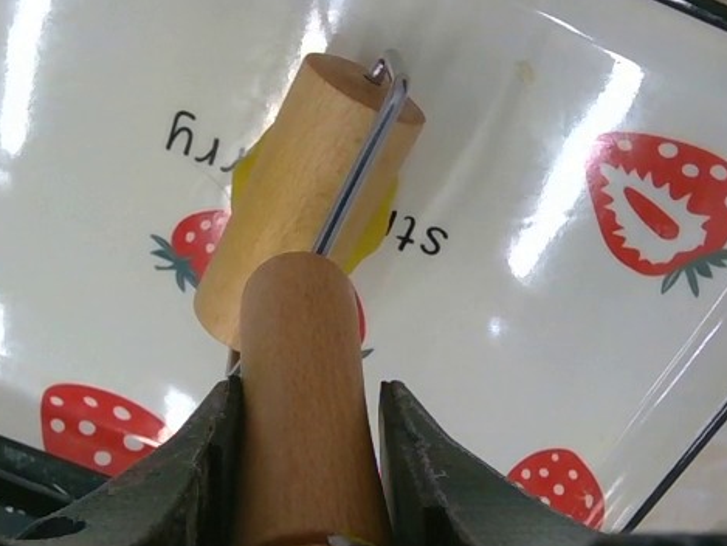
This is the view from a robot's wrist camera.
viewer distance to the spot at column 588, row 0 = 8.1 in.
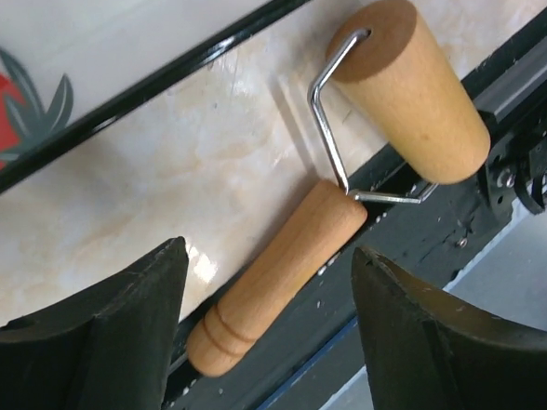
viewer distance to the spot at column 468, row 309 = 3.4 in.
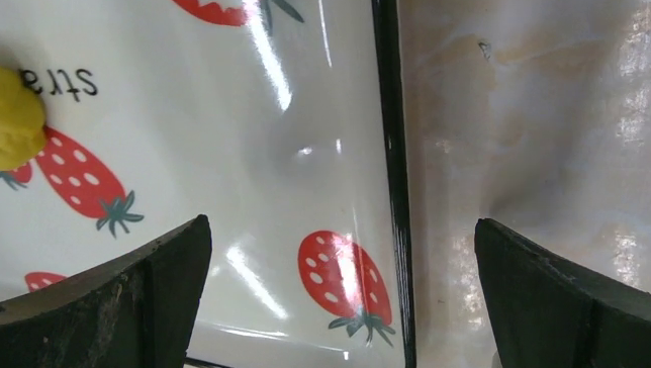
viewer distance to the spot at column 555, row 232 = 5.6 in.
